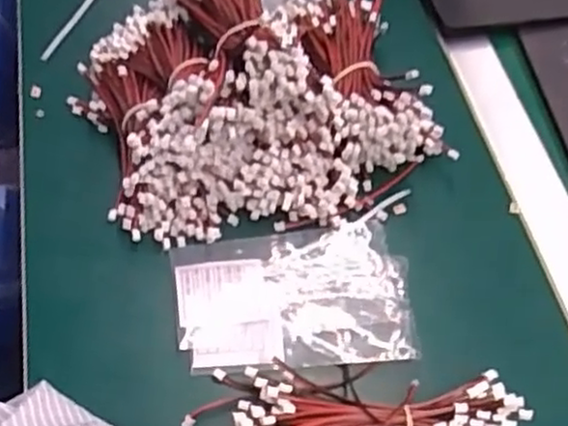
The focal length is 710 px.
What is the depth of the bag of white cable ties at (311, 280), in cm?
46.8
